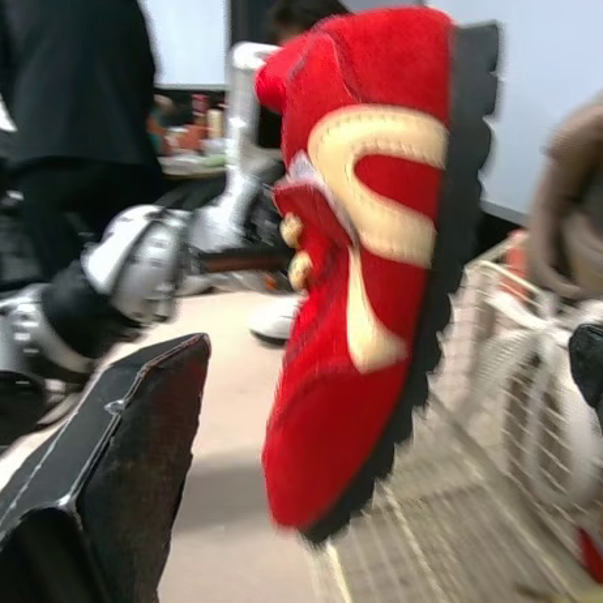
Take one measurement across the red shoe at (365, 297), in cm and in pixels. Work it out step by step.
Actual size ≈ 13.9 cm
Edges: (355, 511), (380, 11)
Size in the image = √((380 - 355)² + (511 - 11)²) = 501 px
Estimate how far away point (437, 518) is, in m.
0.34
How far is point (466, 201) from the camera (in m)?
0.13
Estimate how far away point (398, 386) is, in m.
0.14
